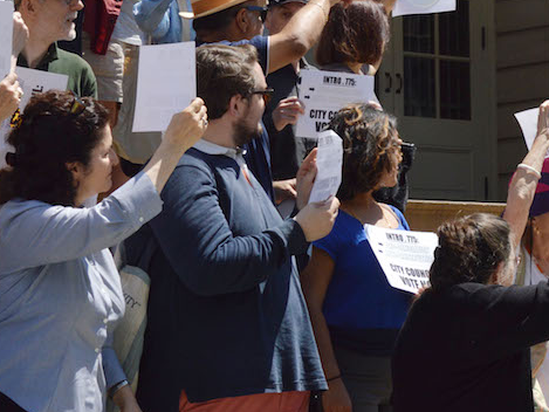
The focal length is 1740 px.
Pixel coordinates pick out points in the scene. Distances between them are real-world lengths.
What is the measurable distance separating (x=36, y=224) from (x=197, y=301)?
0.62m

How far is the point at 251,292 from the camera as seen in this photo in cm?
497

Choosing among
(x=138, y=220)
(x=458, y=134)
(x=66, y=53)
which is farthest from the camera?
(x=458, y=134)

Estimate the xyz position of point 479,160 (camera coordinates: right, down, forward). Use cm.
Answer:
(186, -41, 1577)

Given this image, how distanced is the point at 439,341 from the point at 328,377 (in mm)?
869

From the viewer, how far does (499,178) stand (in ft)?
51.4

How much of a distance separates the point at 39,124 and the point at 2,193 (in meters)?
0.26

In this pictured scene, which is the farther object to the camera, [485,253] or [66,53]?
[66,53]

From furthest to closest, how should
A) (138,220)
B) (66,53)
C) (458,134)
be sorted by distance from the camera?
1. (458,134)
2. (66,53)
3. (138,220)

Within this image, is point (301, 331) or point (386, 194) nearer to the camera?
point (301, 331)

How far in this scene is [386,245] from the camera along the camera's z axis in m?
5.22

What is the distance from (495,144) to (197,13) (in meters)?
10.1

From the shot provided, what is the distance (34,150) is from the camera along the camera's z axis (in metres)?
4.69

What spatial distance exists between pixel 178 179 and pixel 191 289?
31cm

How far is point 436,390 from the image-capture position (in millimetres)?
4609

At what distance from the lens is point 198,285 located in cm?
483

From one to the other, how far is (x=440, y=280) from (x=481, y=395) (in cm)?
32

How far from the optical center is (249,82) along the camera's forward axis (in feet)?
16.6

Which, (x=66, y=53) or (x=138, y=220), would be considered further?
(x=66, y=53)

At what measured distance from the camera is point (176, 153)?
465cm

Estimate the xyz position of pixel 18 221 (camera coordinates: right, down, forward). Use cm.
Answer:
(-66, 4, 460)

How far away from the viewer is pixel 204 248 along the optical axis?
4.81 m

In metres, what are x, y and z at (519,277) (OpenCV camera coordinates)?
(0.76, 0.23, 5.40)
